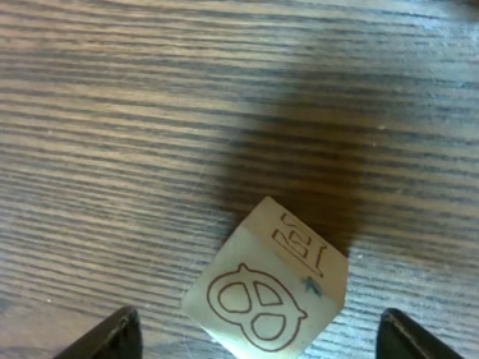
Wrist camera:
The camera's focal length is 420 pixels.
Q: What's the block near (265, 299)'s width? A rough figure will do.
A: 3 cm
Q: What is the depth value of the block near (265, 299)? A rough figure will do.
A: 9 cm
